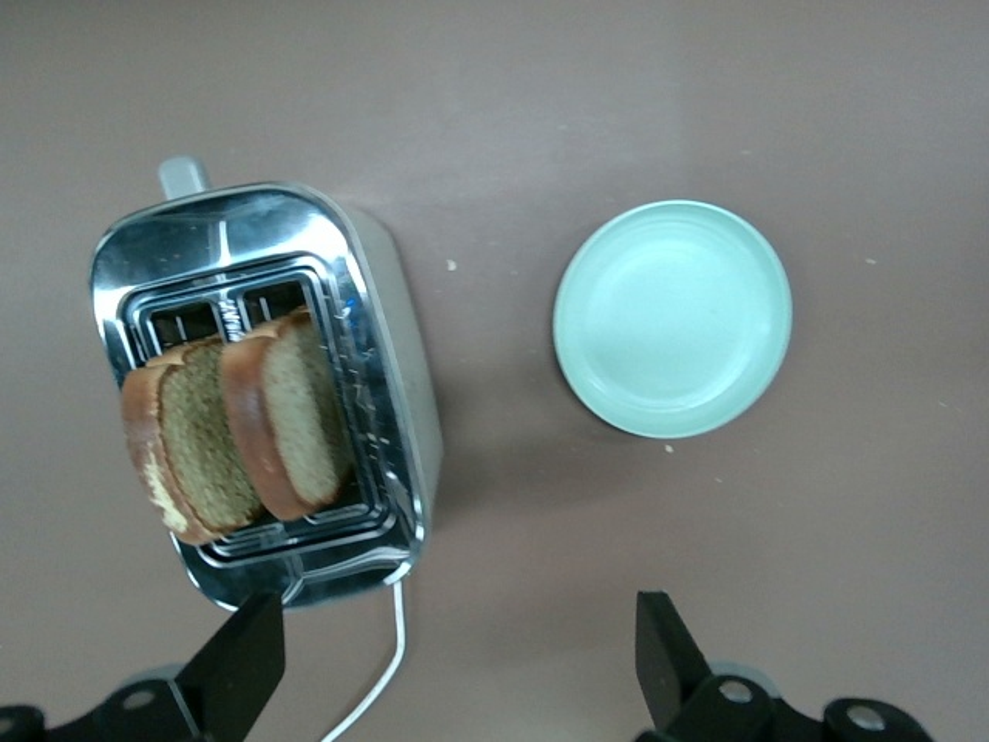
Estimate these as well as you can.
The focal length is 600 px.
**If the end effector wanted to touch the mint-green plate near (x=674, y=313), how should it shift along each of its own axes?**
The hand-frame displacement from the fingertips to the mint-green plate near (x=674, y=313) is 16.0 cm to the right, 8.7 cm up and 35.8 cm forward.

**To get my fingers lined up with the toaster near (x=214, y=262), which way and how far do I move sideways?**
The lateral shift required before the jaws line up with the toaster near (x=214, y=262) is 14.2 cm to the left.

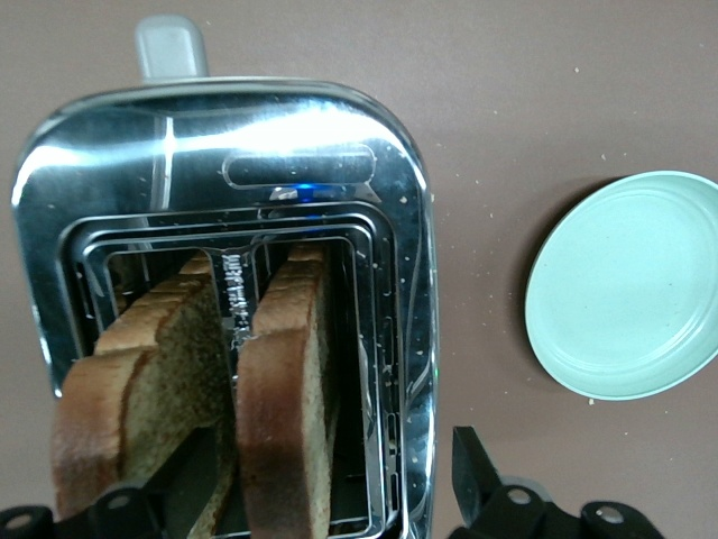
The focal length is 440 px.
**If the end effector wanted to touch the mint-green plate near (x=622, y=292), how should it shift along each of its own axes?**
The hand-frame displacement from the fingertips to the mint-green plate near (x=622, y=292) is 23.4 cm to the right, 2.8 cm up and 21.2 cm forward.

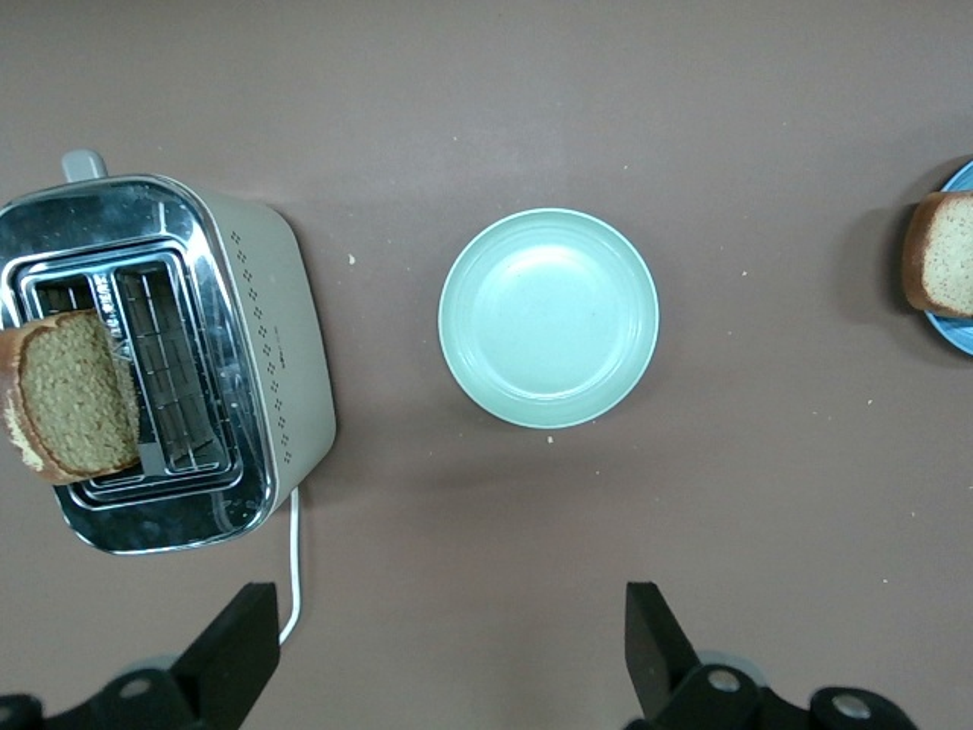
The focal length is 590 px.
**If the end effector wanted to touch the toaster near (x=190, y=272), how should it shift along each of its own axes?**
The hand-frame displacement from the fingertips to the toaster near (x=190, y=272) is 17.8 cm to the left, 10.6 cm up and 21.1 cm forward.

